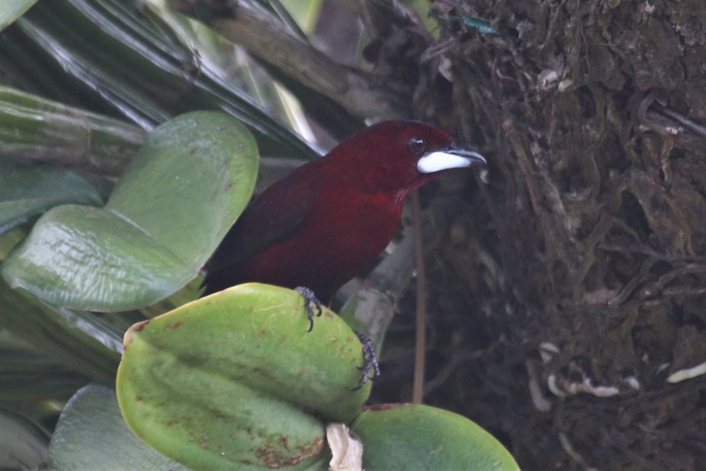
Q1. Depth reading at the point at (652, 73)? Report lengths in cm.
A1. 32.8 cm

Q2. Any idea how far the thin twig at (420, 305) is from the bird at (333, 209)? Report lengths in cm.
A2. 4.7 cm

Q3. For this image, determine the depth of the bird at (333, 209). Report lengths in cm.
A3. 40.2 cm

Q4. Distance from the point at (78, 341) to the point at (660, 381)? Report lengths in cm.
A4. 16.3 cm

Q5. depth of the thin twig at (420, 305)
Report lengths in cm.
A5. 37.6 cm

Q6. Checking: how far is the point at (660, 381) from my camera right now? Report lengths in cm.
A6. 36.1 cm

